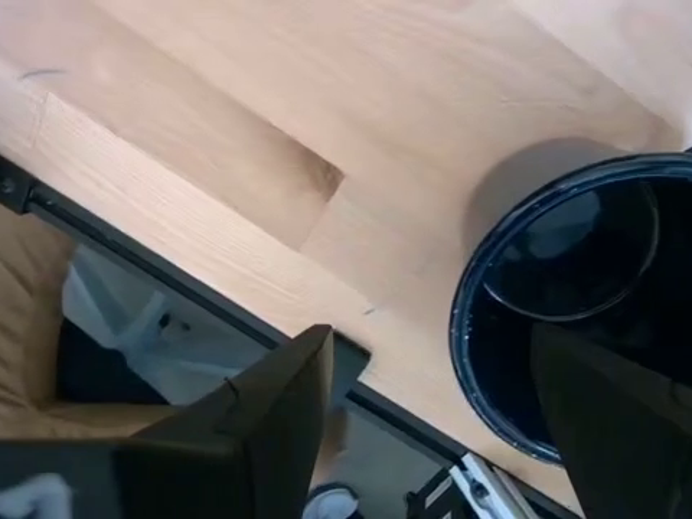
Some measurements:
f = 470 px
Operator: Report the depth value at the wide black mug @ column 643, row 289.
Robot: 19.4 cm
Operator: Give me the direct distance from the spot at pixel column 240, row 95 to the wide black mug @ column 643, row 289.
Robot: 20.0 cm
Operator: The spot at pixel column 240, row 95 farther than the spot at pixel column 273, row 361 by?
Robot: 13.2 cm
